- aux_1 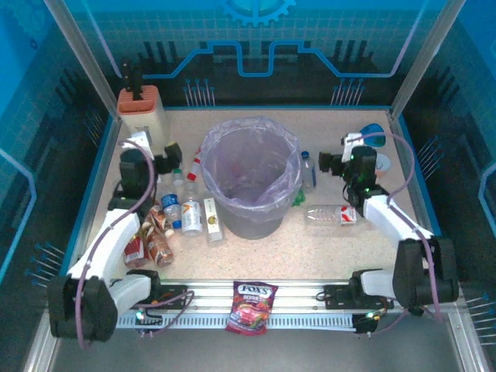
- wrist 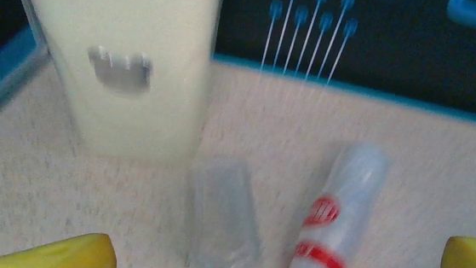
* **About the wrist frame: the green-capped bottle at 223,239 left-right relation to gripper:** left
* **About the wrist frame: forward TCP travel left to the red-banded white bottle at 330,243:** 14.4 centimetres
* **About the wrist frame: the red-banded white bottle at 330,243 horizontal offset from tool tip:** 4.6 centimetres right
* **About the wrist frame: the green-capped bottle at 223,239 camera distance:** 31.1 centimetres
